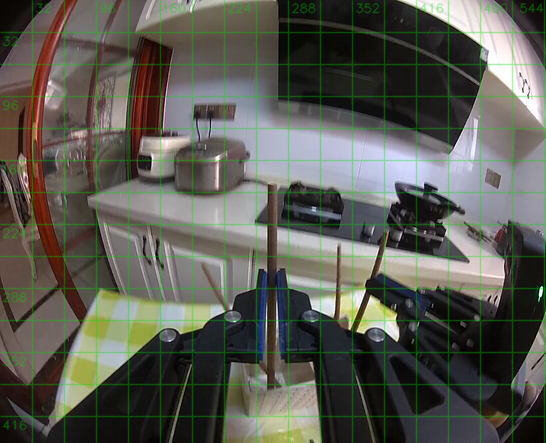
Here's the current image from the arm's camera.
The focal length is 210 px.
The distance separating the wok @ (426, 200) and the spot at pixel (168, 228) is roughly 88 centimetres.
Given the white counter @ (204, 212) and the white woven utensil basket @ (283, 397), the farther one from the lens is the white counter.
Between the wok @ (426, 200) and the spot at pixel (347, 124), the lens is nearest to the wok @ (426, 200).
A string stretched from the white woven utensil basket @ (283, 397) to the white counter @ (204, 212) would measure 58 centimetres.
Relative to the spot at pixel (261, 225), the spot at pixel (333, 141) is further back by 34 centimetres.
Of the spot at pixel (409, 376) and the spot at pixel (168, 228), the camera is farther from the spot at pixel (168, 228).
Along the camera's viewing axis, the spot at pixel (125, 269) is 79 centimetres out.
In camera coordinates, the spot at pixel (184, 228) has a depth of 58 centimetres.
